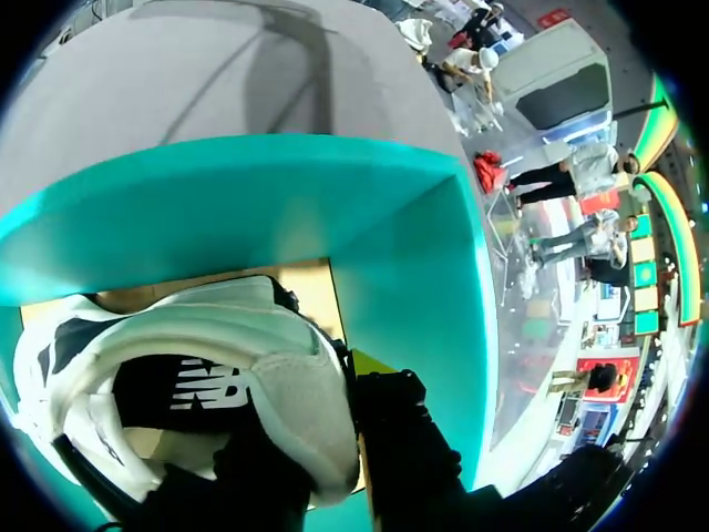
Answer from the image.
Between the spot at pixel (x=165, y=344) and the spot at pixel (x=533, y=243), the one more in the foreground is the spot at pixel (x=165, y=344).
The distance between the camera and the spot at pixel (x=533, y=339) comes out to 214.1 centimetres.
Relative to the camera, the spot at pixel (x=321, y=133) sits at a depth of 21.2 centimetres.
The camera is separated from the spot at pixel (x=423, y=333) by 10.8 centimetres.
The spot at pixel (x=513, y=430) sits 195.6 centimetres from the camera.
The camera is separated from the spot at pixel (x=345, y=167) by 6.1 centimetres.
